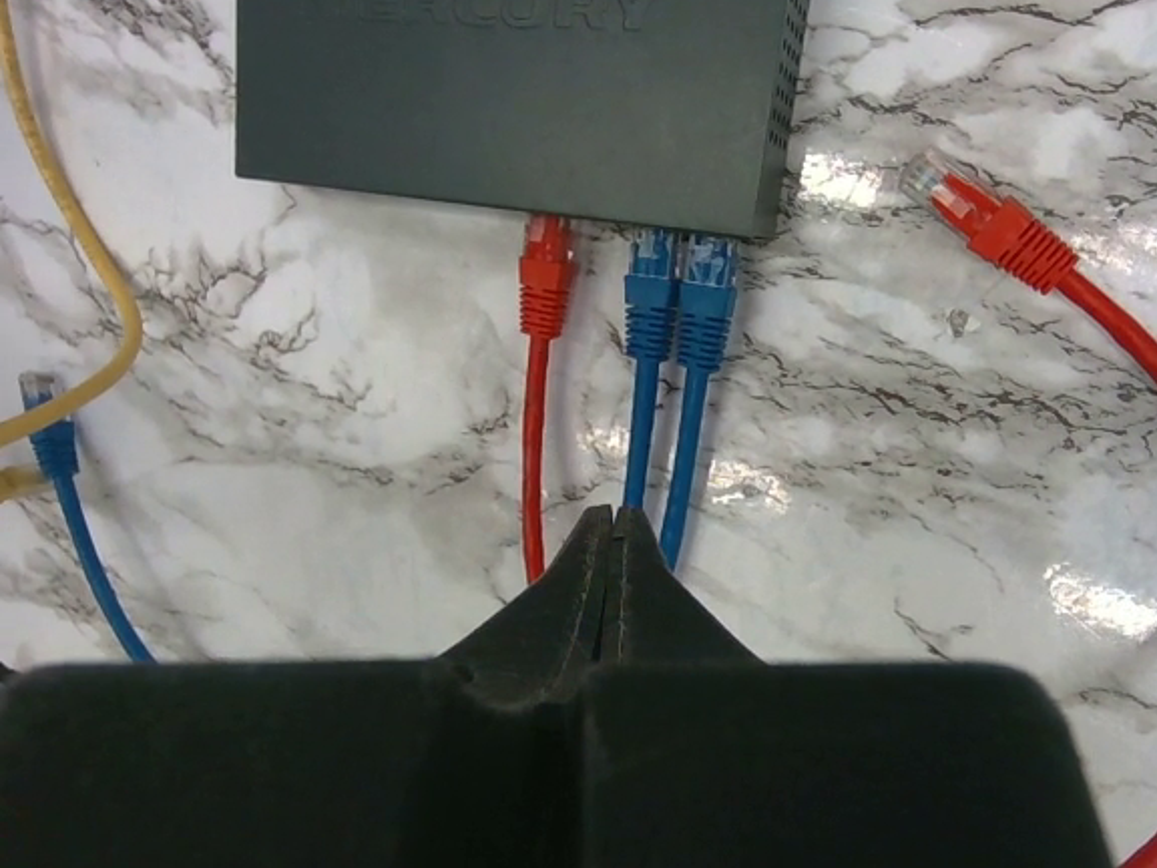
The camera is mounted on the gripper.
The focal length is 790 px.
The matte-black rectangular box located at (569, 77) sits 7.5 inches from the camera.
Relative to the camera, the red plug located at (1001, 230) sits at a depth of 6.9 inches.
